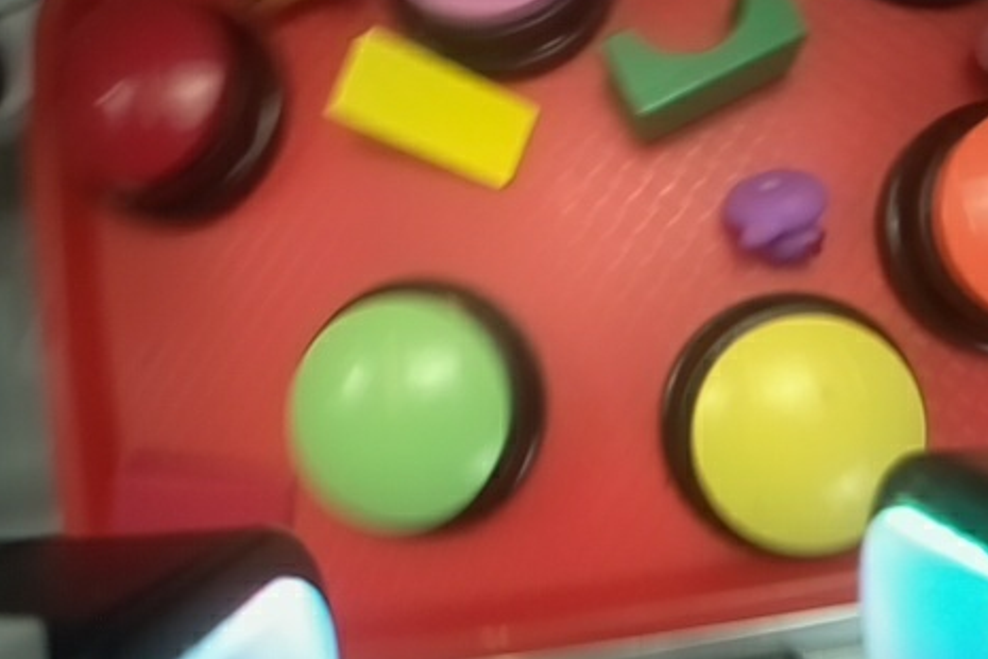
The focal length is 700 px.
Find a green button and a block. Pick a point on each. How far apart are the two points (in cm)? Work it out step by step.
Green button: at (402, 392), depth ≈ 21.5 cm
Block: at (402, 96), depth ≈ 23.7 cm
Difference in the image plane ≈ 9.9 cm
Depth difference = 23.7 - 21.5 = 2.2 cm
Distance = √(difference in the image plane² + depth difference²) = √(9.9² + 2.2²) = 10.1 cm
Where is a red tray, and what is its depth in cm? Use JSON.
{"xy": [179, 330], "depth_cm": 25.9}
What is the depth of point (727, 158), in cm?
24.9
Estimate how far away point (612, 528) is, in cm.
24.3
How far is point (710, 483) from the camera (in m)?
0.212
